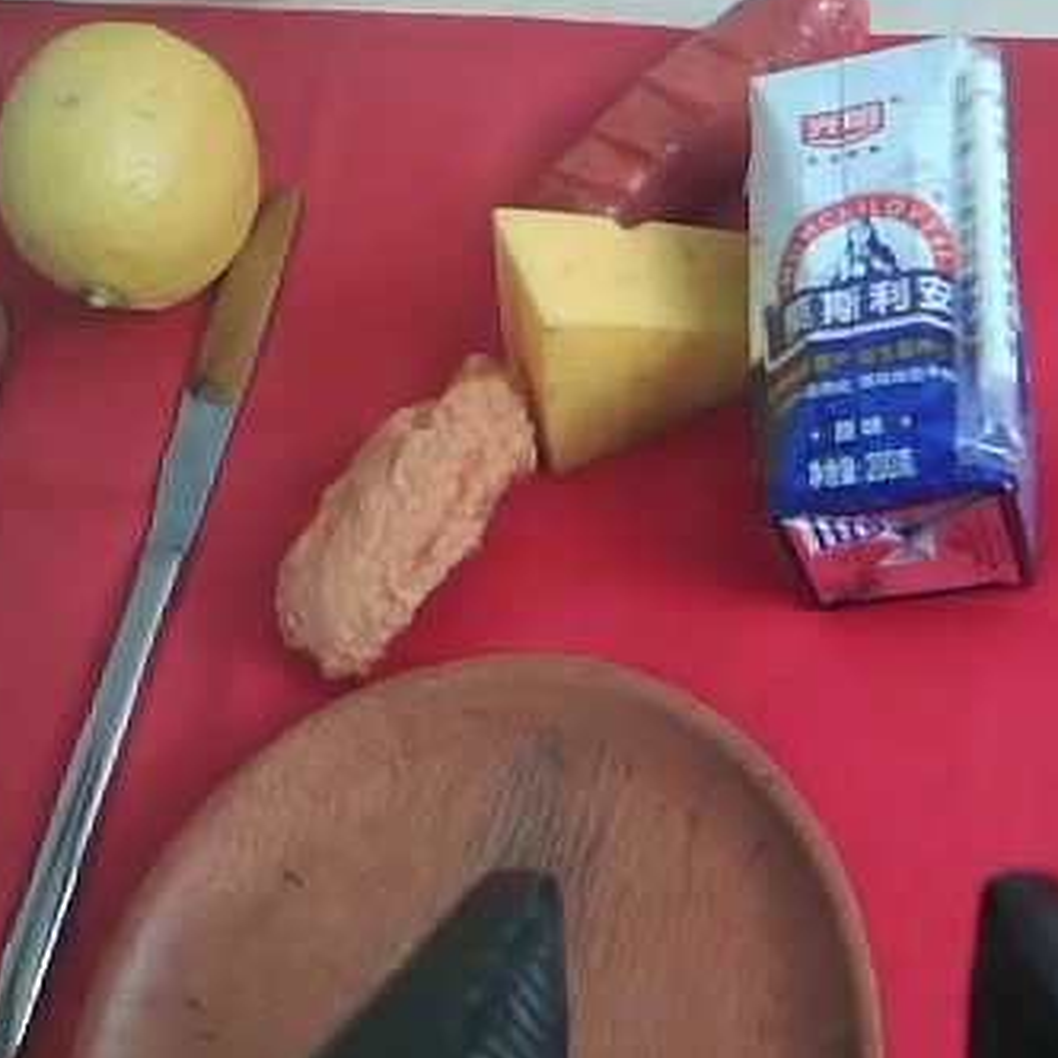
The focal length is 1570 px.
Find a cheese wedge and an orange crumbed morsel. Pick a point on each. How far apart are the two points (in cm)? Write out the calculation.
Cheese wedge: pixel (623, 323), depth ≈ 30.8 cm
Orange crumbed morsel: pixel (403, 517), depth ≈ 31.3 cm
Offset across the image ≈ 5.8 cm
Depth offset = 31.3 − 30.8 = 0.5 cm
Straight-line distance = √(offset across the image² + depth offset²) = √(5.8² + 0.5²) = 5.8 cm
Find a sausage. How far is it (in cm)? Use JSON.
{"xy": [664, 148], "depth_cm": 34.1}
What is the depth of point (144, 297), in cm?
36.5
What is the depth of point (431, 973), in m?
0.098
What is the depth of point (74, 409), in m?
0.377
